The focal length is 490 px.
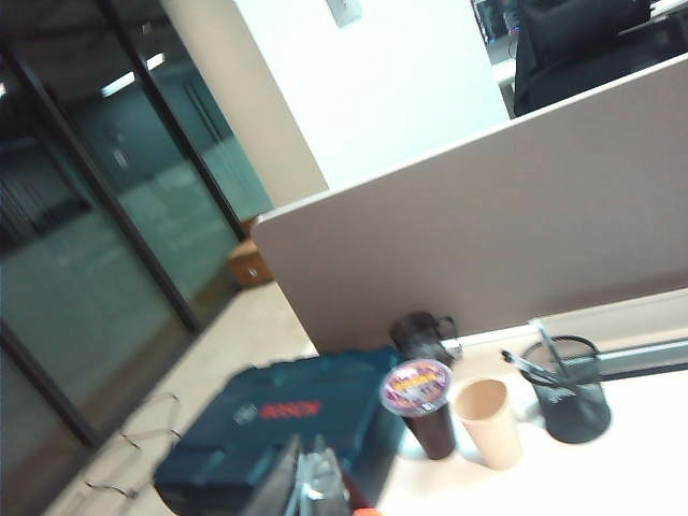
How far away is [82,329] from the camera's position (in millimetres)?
2874

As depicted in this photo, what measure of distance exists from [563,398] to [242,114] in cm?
198.9

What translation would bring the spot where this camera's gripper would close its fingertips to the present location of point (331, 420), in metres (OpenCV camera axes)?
(-0.021, 0.188, 0.589)

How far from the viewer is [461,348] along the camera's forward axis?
2.774 ft

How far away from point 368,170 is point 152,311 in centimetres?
198.1

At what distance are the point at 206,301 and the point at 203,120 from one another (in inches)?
57.61

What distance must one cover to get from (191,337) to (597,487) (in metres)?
3.32

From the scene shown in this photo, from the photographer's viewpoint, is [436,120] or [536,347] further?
[436,120]

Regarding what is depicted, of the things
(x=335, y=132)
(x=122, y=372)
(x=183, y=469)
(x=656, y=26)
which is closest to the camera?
(x=183, y=469)

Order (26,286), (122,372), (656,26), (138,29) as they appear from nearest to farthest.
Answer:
(656,26) < (26,286) < (122,372) < (138,29)

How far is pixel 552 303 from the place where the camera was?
0.76m

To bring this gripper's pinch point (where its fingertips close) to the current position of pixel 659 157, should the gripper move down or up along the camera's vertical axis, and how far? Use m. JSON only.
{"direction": "up", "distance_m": 0.166}

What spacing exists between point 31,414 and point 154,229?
1373 millimetres

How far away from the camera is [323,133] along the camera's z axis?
2.07m

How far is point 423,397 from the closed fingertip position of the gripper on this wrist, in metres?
0.54

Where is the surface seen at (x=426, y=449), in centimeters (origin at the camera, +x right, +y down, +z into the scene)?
(9.8, 25.6, 65.8)

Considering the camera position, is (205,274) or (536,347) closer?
(536,347)

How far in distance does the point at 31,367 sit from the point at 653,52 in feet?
10.11

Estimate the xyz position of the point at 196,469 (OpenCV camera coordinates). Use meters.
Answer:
(-0.229, 0.307, 0.717)

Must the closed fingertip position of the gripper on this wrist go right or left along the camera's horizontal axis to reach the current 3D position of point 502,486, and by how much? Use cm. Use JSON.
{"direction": "right", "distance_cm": 18.7}

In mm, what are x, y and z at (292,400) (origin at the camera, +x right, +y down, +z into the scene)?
(-95, 223, 770)

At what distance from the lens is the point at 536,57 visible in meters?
1.73

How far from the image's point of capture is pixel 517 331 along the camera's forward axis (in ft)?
2.64

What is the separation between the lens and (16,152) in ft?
9.13

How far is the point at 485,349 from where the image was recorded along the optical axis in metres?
0.82

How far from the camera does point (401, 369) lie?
0.67 meters

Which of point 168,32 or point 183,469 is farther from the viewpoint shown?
point 168,32
